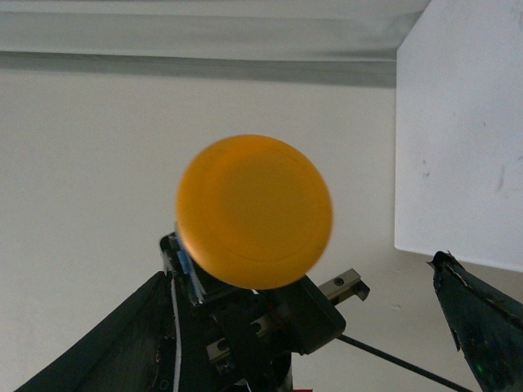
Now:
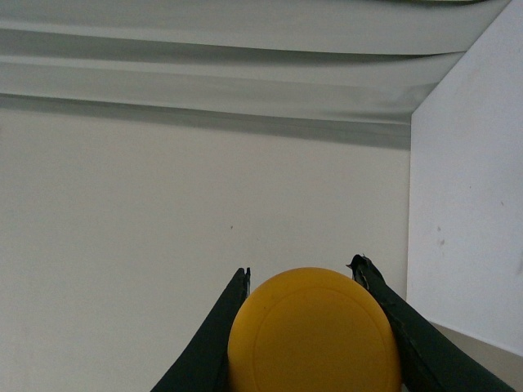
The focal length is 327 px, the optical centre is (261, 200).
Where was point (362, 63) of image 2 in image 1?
out of view
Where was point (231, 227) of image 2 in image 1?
hidden
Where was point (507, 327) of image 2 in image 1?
[486, 242]
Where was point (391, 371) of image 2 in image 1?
on the gripper
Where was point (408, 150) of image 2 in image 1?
[393, 88]
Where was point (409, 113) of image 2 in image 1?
[394, 49]
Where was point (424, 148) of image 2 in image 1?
[410, 82]
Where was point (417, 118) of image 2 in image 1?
[402, 52]
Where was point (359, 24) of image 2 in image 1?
out of view
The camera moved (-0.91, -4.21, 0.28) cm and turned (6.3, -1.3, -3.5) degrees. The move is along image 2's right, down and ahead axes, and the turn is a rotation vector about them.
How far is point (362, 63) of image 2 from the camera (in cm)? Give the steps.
Same point in image 1: out of view, so can't triangulate
Depth by eye ≈ 58.8 cm
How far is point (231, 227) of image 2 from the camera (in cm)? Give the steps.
Same point in image 1: hidden, so can't triangulate
Depth by eye ≈ 80.0 cm
